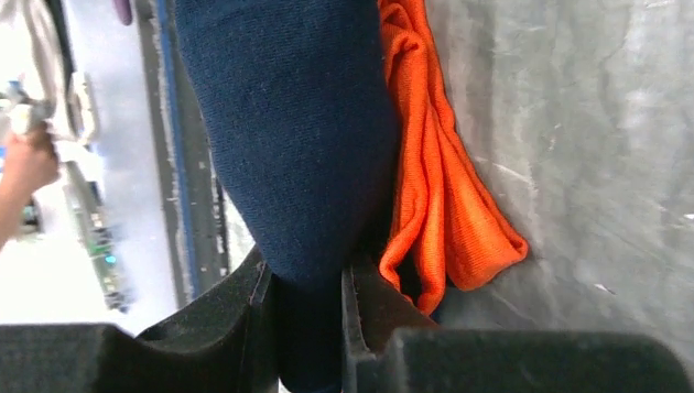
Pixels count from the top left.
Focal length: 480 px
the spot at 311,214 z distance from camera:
4.2in.
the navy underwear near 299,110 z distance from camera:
4.0in.
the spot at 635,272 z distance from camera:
3.6in.
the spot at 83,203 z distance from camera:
32.8in.
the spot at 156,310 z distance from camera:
20.6in.
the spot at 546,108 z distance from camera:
3.9in.
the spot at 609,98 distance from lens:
3.5in.
